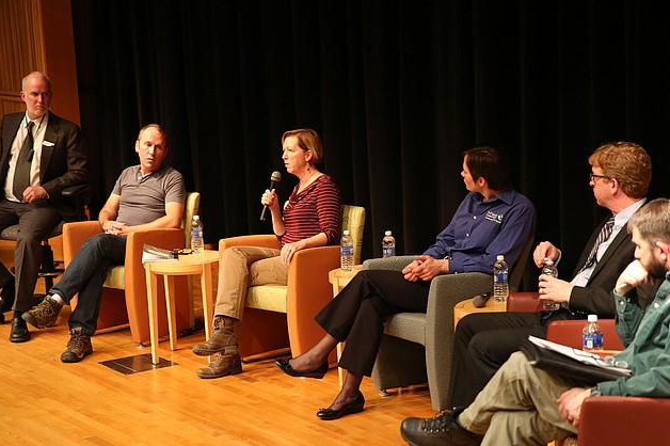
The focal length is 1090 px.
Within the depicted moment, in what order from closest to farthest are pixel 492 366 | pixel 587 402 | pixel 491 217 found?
pixel 587 402 → pixel 492 366 → pixel 491 217

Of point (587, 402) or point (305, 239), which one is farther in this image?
point (305, 239)

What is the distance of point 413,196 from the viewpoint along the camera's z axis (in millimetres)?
6165

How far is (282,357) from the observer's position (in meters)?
5.61

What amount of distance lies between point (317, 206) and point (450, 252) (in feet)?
2.74

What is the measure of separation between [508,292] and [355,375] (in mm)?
723

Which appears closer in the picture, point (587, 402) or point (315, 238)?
point (587, 402)

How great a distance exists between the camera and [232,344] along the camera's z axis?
5292mm

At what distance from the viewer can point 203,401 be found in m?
4.93

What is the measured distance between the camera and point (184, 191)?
6.14 m

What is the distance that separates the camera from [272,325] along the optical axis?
569 centimetres

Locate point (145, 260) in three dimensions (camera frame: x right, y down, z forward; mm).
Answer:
(-976, 195, 5651)

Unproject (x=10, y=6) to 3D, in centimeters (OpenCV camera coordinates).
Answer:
(-297, -197, 1009)

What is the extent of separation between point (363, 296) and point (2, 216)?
3.00 m

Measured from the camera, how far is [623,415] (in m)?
2.90

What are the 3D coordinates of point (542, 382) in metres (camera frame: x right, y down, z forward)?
(0.60, 0.46, 3.14)

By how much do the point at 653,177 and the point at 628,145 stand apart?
967mm

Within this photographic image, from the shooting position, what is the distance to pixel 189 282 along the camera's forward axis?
621 centimetres

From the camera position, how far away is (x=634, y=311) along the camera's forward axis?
3330 mm

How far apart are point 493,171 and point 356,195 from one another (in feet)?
6.81

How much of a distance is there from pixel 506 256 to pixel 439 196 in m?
1.57

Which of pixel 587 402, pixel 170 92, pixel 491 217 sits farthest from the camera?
pixel 170 92

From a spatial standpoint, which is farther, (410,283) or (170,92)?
(170,92)
